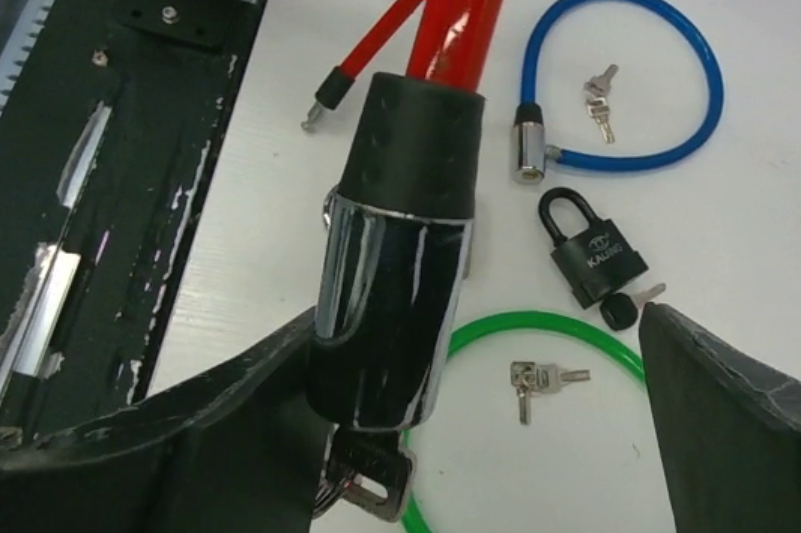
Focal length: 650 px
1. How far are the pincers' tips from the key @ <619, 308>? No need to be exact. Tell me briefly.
About 331 millimeters from the key @ <619, 308>.
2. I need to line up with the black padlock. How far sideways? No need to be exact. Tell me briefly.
About 70 millimeters to the right.
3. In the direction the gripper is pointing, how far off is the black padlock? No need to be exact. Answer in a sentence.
The black padlock is 199 millimeters ahead.
